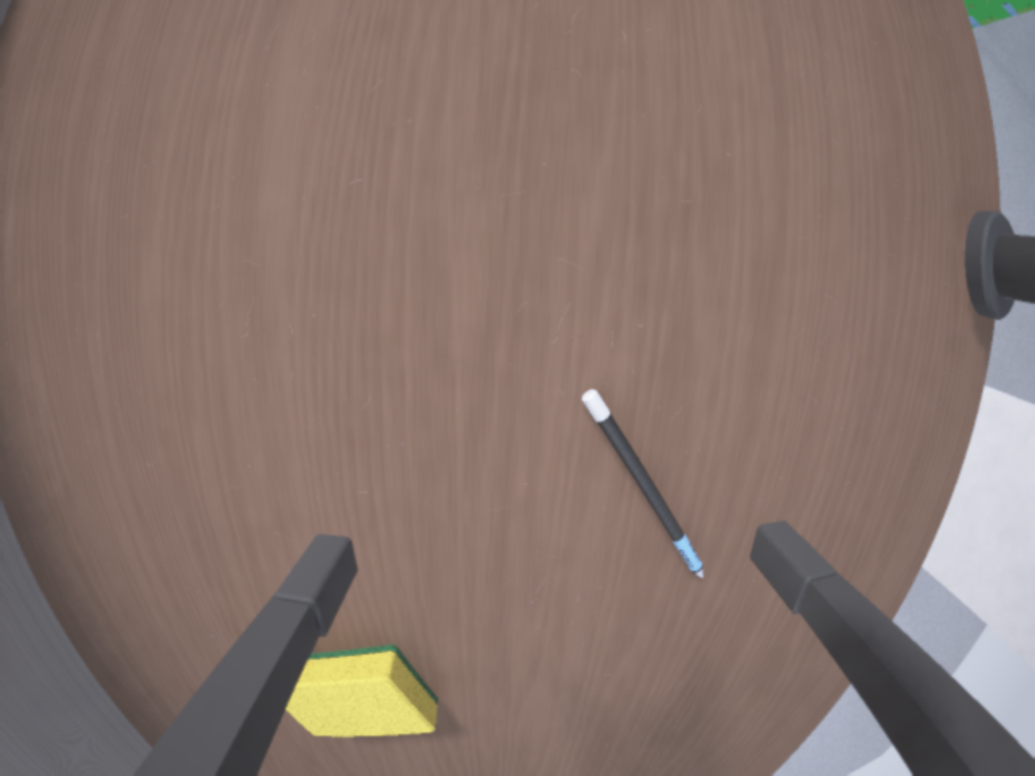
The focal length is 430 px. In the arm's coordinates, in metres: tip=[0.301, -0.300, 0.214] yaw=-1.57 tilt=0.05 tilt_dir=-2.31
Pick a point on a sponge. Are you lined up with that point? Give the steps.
Sponge: pixel (363, 694)
Spot straight below the gripper: (523, 388)
Error right in the image ≈ -0.105 m
Error up in the image ≈ -0.198 m
Image right, in the arm's axes = (cos(yaw), sin(yaw)) = (cos(-1.57), sin(-1.57)) = (0.001, -1.000)
Image up, in the arm's axes = (-sin(yaw), cos(yaw)) = (1.000, 0.001)
Move = error right × image right + error up × image up = -0.105 × (0.001, -1.000) + (-0.198) × (1.000, 0.001) = (-0.198, 0.105) m
New position = tip + move = (0.301, -0.300) + (-0.198, 0.105) = (0.103, -0.195) m
Distance to move = √((-0.198)² + 0.105²) = 0.224 m
Lined up (within 0.02 m)? 0.224 ≥ 0.02, so no
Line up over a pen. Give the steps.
Pen: pixel (642, 479)
Spot straight below the gripper: (523, 388)
Error right in the image ≈ 0.061 m
Error up in the image ≈ -0.047 m
Image right, in the arm's axes = (cos(yaw), sin(yaw)) = (cos(-1.57), sin(-1.57)) = (0.001, -1.000)
Image up, in the arm's axes = (-sin(yaw), cos(yaw)) = (1.000, 0.001)
Move = error right × image right + error up × image up = 0.061 × (0.001, -1.000) + (-0.047) × (1.000, 0.001) = (-0.047, -0.061) m
New position = tip + move = (0.301, -0.300) + (-0.047, -0.061) = (0.254, -0.361) m
Distance to move = √((-0.047)² + (-0.061)²) = 0.077 m
Lined up before moving (within 0.02 m)? 0.077 ≥ 0.02, so no
